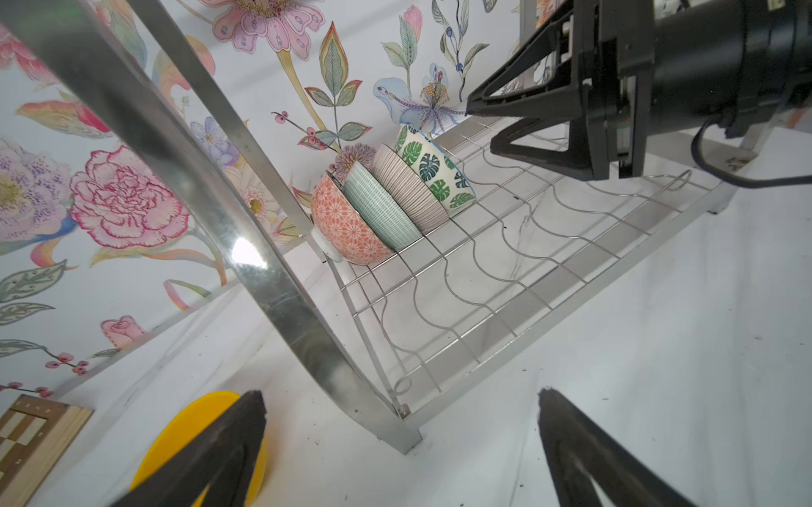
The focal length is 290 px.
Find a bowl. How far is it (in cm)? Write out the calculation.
Pixel: (393, 173)
Edge pixels: (376, 153), (438, 226)
Size in pixels = √((438 - 376)² + (226 - 153)²) = 96 px
Real size ≈ 10.1 cm
Depth = focal length × real size / size in pixels = 290 × 10.1 / 96 = 30.5 cm
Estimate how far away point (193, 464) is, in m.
0.065
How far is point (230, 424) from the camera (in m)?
0.078
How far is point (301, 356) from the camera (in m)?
0.145
